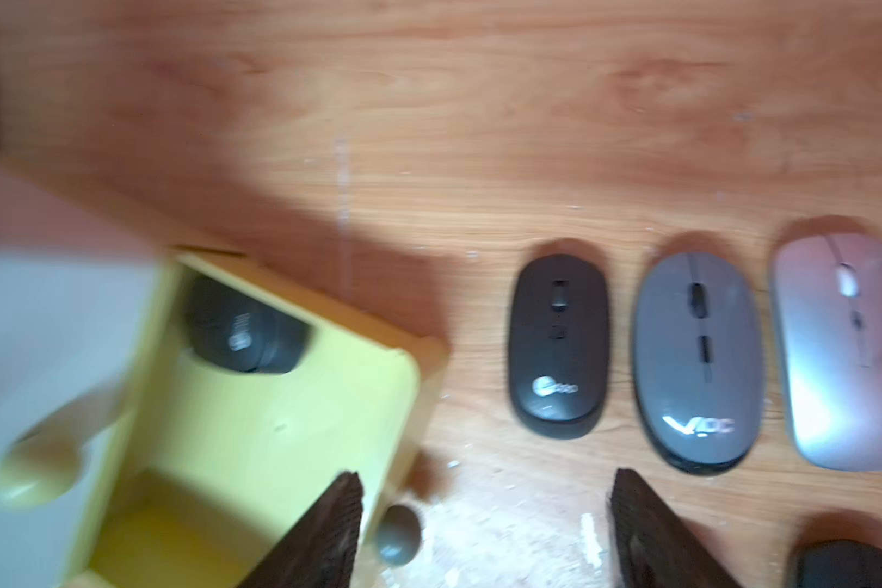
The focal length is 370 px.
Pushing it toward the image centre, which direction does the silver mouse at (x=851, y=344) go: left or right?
left
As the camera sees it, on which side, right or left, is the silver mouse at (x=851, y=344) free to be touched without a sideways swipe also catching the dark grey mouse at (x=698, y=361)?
right
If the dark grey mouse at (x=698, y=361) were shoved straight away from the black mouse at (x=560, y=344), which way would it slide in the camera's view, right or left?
right
